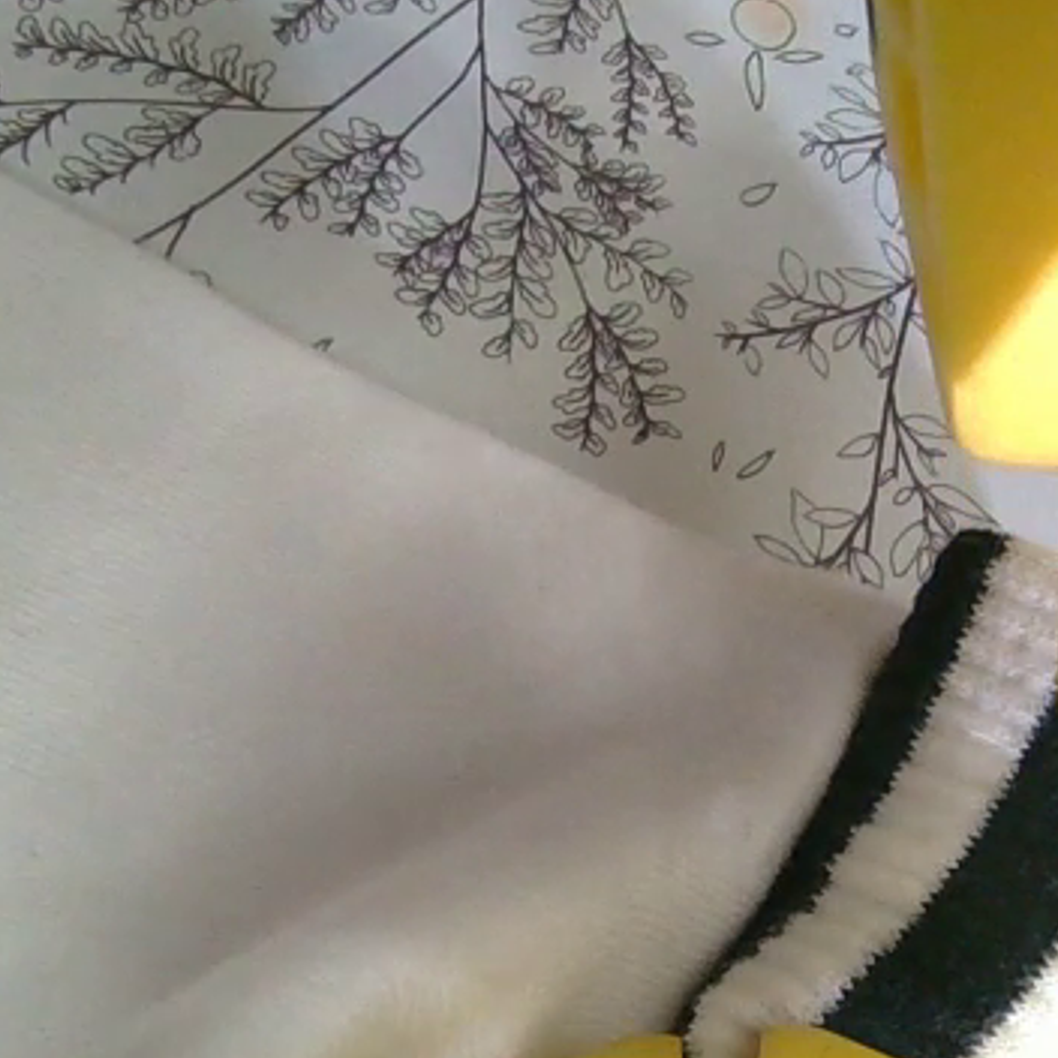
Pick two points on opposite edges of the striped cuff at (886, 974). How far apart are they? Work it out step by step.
Actual size ≈ 2.1 cm
Edges: (762, 904), (992, 1034)
Size in the image = sqrt((992 - 762)^2 + (1034 - 904)^2) = 264 px
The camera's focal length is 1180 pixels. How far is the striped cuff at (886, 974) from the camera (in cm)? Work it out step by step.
Distance = focal length * actual size / size in the image = 1180 * 2.1 / 264 = 9.4 cm
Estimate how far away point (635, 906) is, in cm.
9.5
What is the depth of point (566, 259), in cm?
13.5
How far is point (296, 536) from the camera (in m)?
0.12
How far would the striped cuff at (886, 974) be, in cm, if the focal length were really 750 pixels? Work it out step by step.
Distance = focal length * actual size / size in the image = 750 * 2.1 / 264 = 6.0 cm
